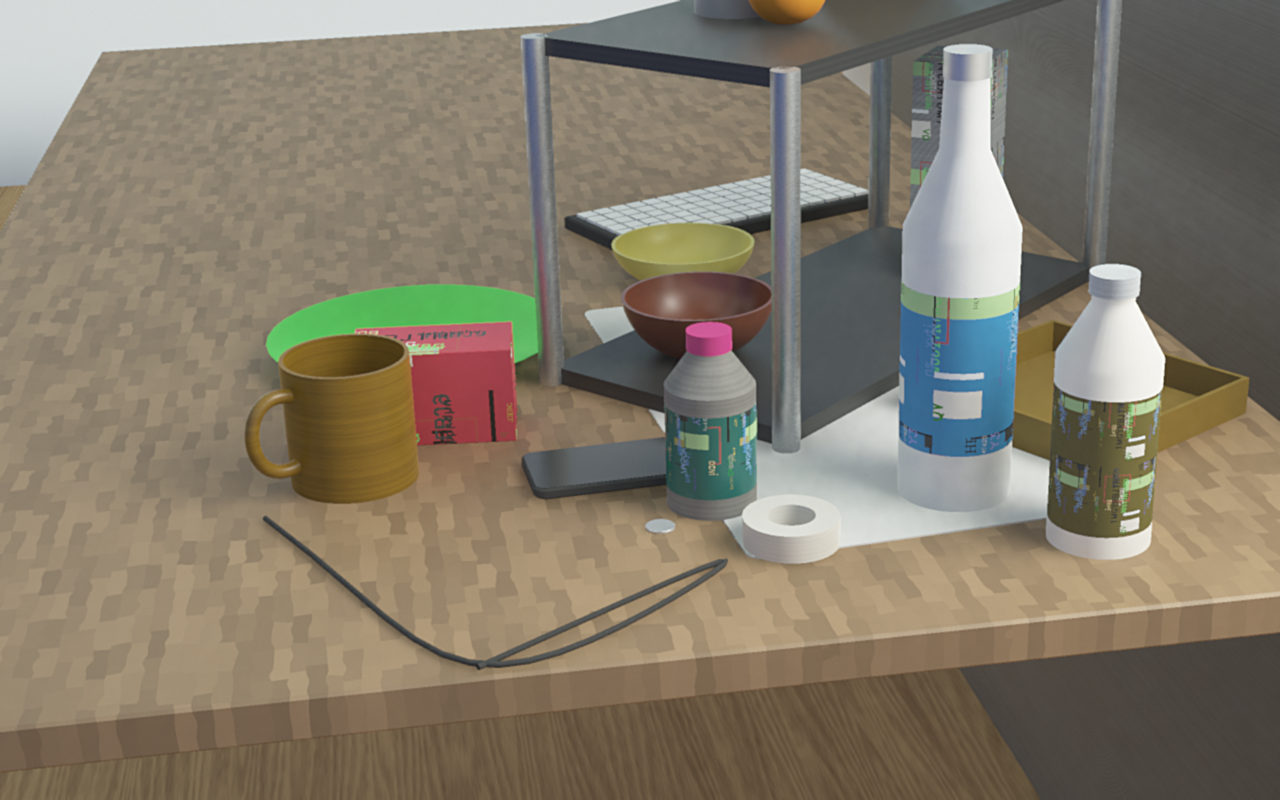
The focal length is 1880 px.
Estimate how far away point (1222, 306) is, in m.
1.87
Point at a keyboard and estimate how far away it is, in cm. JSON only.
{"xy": [721, 207], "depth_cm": 188.7}
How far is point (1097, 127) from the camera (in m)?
1.63
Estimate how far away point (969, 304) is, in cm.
119.3
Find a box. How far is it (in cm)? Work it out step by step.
Pixel: (460, 381)
Edge pixels: (433, 325), (439, 444)
Size in the image = √((439 − 433)² + (444 − 325)²) = 119 px
True size ≈ 9.0 cm
Depth = focal length × true size ÷ size in the image = 1880 × 9.0 ÷ 119 = 142.2 cm
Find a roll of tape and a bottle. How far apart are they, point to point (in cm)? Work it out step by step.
Roll of tape: at (791, 529), depth ≈ 118.7 cm
Bottle: at (959, 309), depth ≈ 119.5 cm
Offset in the image plane ≈ 17.6 cm
Depth offset = 119.5 − 118.7 = 0.8 cm
Straight-line distance = √(offset in the image plane² + depth offset²) = √(17.6² + 0.8²) = 17.6 cm
